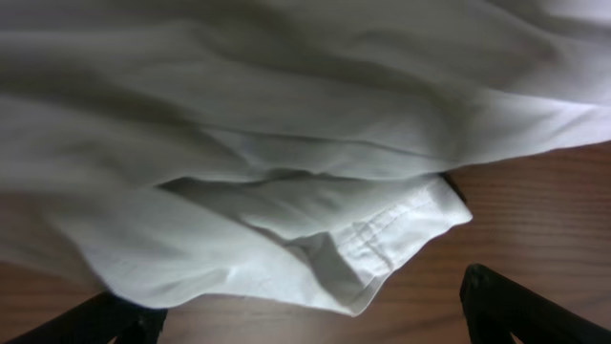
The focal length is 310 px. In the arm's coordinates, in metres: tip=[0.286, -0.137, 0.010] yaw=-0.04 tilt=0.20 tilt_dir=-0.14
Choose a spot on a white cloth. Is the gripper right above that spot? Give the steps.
White cloth: pixel (232, 130)
Where the gripper would land: (295, 246)
Offset right in the image ≈ -0.018 m
Offset up in the image ≈ 0.042 m
Image right, in the arm's axes = (cos(yaw), sin(yaw)) = (cos(-0.04), sin(-0.04)) = (0.999, -0.040)
Image up, in the arm's axes = (-sin(yaw), cos(yaw)) = (0.040, 0.999)
Move = offset right * image right + offset up * image up = -0.018 * (0.999, -0.040) + 0.042 * (0.040, 0.999) = (-0.016, 0.043) m
Goal = tip + move = (0.286, -0.137) + (-0.016, 0.043) = (0.270, -0.094) m
Distance to move = sqrt((-0.016)^2 + 0.043^2) = 0.046 m
Lined up (within 0.02 m)? 0.046 >= 0.02, so no
